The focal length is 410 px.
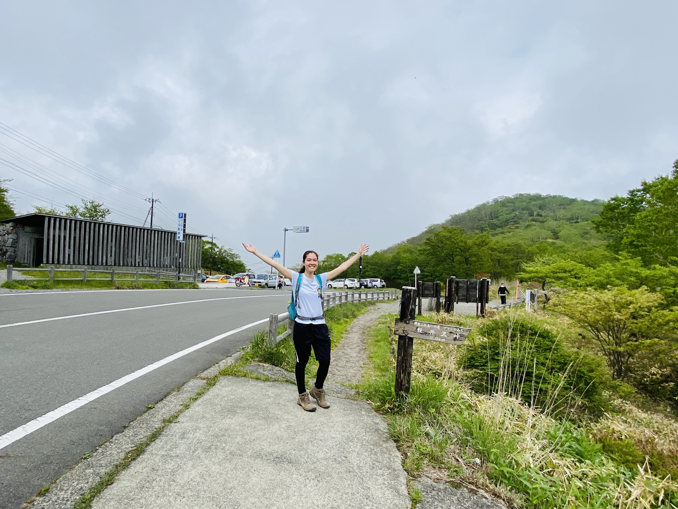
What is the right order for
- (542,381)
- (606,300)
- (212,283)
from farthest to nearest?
(212,283)
(606,300)
(542,381)

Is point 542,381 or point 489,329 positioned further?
point 489,329

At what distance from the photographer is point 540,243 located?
238 feet

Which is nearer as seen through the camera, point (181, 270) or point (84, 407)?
point (84, 407)

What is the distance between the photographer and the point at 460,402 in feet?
15.2

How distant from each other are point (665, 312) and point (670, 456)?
5896 millimetres

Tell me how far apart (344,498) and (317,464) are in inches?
17.3

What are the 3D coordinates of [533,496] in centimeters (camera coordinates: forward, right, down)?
(299, 132, 166)

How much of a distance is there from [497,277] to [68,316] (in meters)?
54.8

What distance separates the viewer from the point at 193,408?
12.7ft

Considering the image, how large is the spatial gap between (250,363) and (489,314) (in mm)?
11190

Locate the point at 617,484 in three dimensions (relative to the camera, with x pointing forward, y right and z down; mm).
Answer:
(3591, 2223, 1861)

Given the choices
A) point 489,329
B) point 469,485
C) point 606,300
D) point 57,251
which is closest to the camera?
point 469,485

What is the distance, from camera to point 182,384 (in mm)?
4744

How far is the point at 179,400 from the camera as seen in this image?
413 centimetres

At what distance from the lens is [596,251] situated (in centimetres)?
2981

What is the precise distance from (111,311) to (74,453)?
8051 mm

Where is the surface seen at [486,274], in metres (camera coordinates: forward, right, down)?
(54.93, 18.55, 2.55)

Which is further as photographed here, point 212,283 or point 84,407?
point 212,283

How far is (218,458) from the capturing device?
292cm

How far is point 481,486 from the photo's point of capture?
10.1 feet

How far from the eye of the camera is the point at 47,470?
8.62 feet

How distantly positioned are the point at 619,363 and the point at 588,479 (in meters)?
8.15
